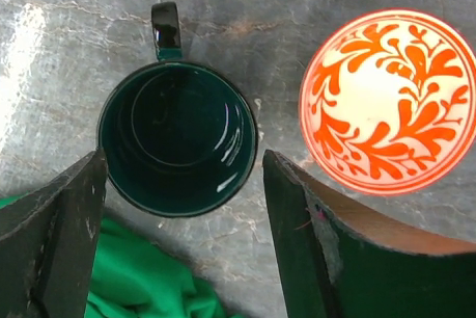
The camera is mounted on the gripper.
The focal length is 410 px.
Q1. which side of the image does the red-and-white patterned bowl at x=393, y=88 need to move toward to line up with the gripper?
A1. left

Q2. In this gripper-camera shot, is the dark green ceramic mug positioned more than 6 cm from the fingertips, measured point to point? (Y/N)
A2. Y

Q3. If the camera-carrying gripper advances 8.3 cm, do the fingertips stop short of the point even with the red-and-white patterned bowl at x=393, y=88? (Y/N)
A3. Y

